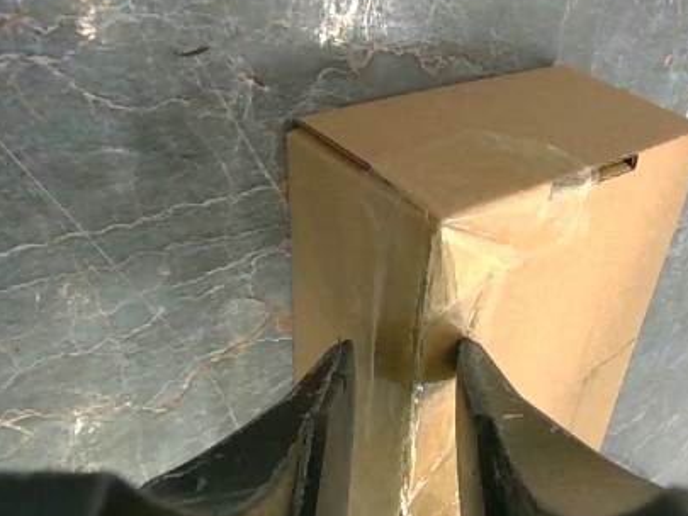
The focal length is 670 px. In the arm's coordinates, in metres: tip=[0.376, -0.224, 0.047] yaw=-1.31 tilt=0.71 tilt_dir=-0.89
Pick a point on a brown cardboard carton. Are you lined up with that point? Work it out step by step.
Brown cardboard carton: at (500, 211)
Going straight down, the gripper lands at: (400, 360)
Offset right in the picture ≈ 0.016 m
Offset up in the picture ≈ 0.037 m
Picture right, in the arm's axes = (cos(yaw), sin(yaw)) = (cos(-1.31), sin(-1.31)) = (0.258, -0.966)
Picture up, in the arm's axes = (-sin(yaw), cos(yaw)) = (0.966, 0.258)
Move = offset right × picture right + offset up × picture up = 0.016 × (0.258, -0.966) + 0.037 × (0.966, 0.258) = (0.040, -0.006) m
New position = tip + move = (0.376, -0.224) + (0.040, -0.006) = (0.416, -0.230) m
Length of the move = √(0.040² + (-0.006)²) = 0.040 m
Lined up (within 0.02 m)? 0.040 ≥ 0.02, so no
